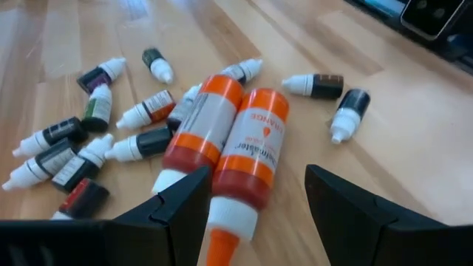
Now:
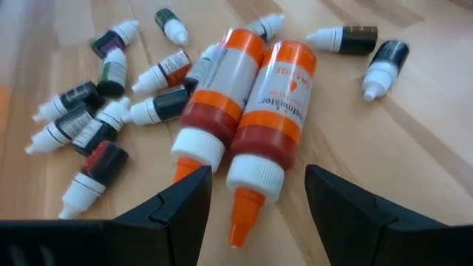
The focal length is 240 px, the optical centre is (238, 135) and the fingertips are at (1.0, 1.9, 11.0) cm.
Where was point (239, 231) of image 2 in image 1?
out of view
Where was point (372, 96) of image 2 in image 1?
[338, 140]
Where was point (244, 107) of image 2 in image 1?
[222, 150]
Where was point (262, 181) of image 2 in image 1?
[236, 223]
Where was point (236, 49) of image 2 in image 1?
[216, 94]
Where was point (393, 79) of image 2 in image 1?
[357, 125]
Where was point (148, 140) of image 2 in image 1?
[129, 176]
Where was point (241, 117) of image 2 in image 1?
[219, 160]
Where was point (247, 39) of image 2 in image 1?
[227, 84]
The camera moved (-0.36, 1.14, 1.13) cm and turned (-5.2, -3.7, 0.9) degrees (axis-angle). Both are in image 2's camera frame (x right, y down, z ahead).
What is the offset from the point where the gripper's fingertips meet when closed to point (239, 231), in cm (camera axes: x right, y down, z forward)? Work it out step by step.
Same point in image 1: out of view, so can't triangulate
Depth ≈ 10.6 cm
Right of the camera = (x − centre x) × depth / focal length = (239 − 238) × 10.6 / 240 = 0.0 cm
Down from the camera = (y − centre y) × depth / focal length = (231 − 135) × 10.6 / 240 = 4.2 cm
Offset = (right, down, depth) − fingertips = (0.0, 4.2, 10.6) − (1.0, 1.9, 11.0) = (-1.0, 2.3, -0.4) cm
Between the fingers? no
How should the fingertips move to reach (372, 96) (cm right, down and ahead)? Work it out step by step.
Same point in image 1: (338, 140)
Lens distortion: small
Without the rotation = (338, 140) rotated by (5.2, 3.7, -0.9) degrees = (357, 116)
Disparity in y = 116 − 96 = 20 px
Pixels from centre = 116 − 135 = -19 px
Depth = (focal length × move down − pixels from centre × move ahead) / disparity = (240 × 1.14 − (-19) × 1.13) / 20 = (273.6 − (-21.47)) / 20 = 295.07 / 20 = 14.8 cm
Right of the camera = (x − centre x) × depth / focal length = (372 − 238) × 14.8 / 240 = 8.3 cm
Down from the camera = (y − centre y) × depth / focal length = (96 − 135) × 14.8 / 240 = -2.4 cm
Offset = (right, down, depth) − fingertips = (8.3, -2.4, 14.8) − (1.0, 1.9, 11.0) = (7.3, -4.3, 3.8) cm
Between the fingers? no
